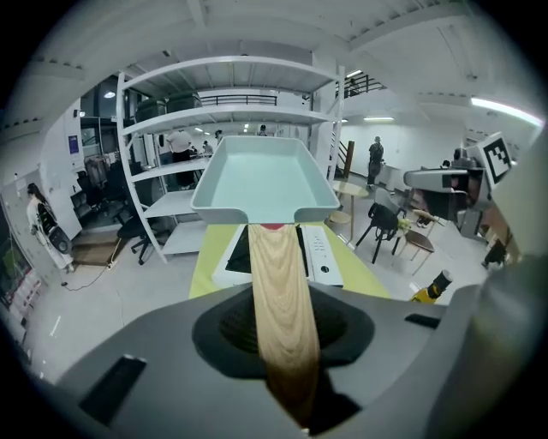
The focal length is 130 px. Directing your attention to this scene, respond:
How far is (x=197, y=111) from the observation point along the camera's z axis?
69.4 cm

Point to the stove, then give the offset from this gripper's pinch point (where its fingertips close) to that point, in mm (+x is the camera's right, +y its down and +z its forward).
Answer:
(322, 258), offset (124, 59, 241)

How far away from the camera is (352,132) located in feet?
14.67

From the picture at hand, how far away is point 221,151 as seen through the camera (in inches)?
7.61

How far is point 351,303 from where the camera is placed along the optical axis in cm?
6.7

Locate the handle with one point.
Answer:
(277, 292)

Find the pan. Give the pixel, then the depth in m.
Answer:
(261, 179), 0.190 m

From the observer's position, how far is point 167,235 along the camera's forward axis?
1.62m

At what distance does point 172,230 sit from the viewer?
1.69 m

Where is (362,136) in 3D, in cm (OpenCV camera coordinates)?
(346.6, -333.0, 411.9)

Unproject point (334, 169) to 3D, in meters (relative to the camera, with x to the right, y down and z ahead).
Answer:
(0.598, -0.518, 1.224)

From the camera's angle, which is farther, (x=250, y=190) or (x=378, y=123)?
(x=378, y=123)

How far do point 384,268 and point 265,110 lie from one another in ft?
6.78

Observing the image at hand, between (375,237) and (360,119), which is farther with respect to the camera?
(360,119)

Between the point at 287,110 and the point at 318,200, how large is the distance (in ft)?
3.56

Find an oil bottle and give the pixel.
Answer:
[432,287]

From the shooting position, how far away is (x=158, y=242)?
1428 millimetres

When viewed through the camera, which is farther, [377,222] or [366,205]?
[366,205]

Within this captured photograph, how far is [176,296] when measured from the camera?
978mm

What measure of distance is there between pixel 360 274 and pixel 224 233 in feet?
1.87

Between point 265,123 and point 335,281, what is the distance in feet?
5.62
